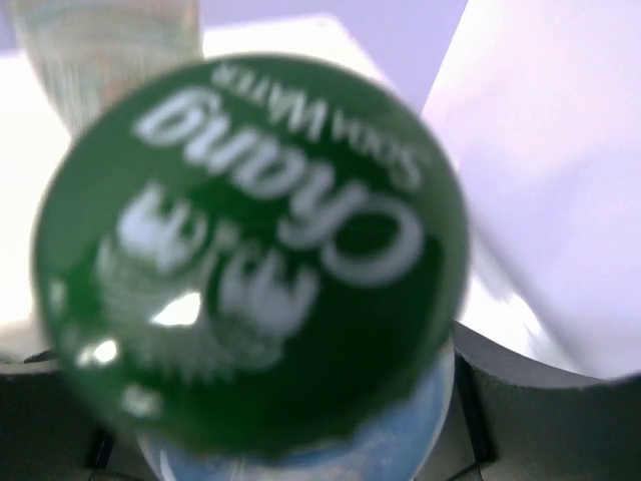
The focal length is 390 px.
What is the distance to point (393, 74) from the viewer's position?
0.650 m

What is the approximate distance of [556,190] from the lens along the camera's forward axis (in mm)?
558

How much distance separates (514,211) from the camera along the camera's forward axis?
2.084 ft

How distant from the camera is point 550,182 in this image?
56.4 centimetres

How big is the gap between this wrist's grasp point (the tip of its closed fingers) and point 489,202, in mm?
614

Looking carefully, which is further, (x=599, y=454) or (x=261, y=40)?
(x=261, y=40)

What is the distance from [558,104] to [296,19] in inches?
14.32

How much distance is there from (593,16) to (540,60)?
0.076 metres

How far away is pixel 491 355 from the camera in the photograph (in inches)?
3.17

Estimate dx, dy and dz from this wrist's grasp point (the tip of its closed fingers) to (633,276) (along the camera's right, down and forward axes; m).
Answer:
(0.411, 0.025, 0.349)

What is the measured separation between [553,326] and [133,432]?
2.296ft

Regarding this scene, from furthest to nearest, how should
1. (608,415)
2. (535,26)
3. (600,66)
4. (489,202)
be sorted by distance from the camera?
(489,202)
(535,26)
(600,66)
(608,415)

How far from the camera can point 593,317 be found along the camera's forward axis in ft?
1.853

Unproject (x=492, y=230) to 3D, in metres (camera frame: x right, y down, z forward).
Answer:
(0.306, -0.021, 0.691)

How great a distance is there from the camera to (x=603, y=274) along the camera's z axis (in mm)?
532

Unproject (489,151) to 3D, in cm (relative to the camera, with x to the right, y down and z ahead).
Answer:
(28.2, -15.1, 64.6)

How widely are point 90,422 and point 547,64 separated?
0.628 metres

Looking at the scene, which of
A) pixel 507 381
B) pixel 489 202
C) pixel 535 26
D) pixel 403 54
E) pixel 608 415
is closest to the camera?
pixel 608 415

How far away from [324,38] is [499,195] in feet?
1.238

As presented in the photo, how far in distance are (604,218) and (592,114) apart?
13.5 cm

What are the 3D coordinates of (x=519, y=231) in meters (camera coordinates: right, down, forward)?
(0.328, -0.018, 0.638)

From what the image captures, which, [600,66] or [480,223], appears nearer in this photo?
[600,66]

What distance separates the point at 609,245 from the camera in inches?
20.25

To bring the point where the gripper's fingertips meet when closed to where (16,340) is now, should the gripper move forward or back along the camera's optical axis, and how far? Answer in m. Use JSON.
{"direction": "forward", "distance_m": 0.288}

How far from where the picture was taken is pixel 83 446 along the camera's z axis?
6.6 cm

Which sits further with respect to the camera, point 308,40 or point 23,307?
point 308,40

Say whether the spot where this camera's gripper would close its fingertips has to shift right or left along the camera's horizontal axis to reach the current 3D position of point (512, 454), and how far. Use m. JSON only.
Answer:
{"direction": "right", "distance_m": 0.035}
